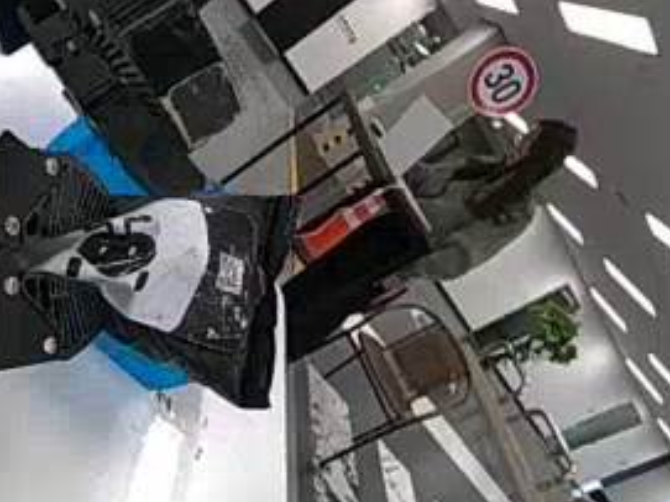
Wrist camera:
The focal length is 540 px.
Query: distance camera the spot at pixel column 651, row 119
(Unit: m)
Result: approx. 3.918 m
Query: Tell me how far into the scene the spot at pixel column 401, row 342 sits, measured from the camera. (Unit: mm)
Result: approx. 2672 mm
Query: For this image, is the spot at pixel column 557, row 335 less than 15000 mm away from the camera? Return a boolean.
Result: true
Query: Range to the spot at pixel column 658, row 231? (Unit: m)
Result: approx. 4.621 m
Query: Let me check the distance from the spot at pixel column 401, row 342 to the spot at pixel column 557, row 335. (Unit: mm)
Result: approx. 4415 mm
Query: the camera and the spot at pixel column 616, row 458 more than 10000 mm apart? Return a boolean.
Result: false
